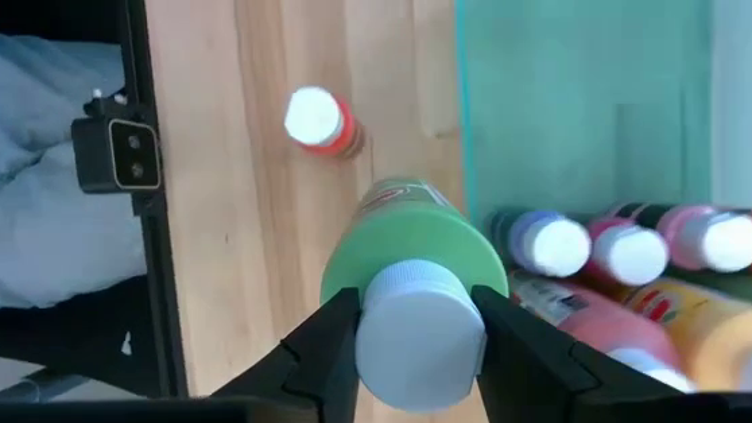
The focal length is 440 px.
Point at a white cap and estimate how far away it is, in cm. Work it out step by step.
Pixel: (421, 332)
Endpoints: (360, 323), (482, 349)
Size in pixels = sqrt((482 - 360)^2 + (349 - 323)^2) = 125 px
Real size ≈ 2.5 cm
Depth = focal length * real size / size in pixels = 440 * 2.5 / 125 = 8.8 cm
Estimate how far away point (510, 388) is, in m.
0.08
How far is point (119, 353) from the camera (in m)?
0.58
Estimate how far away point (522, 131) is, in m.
0.30
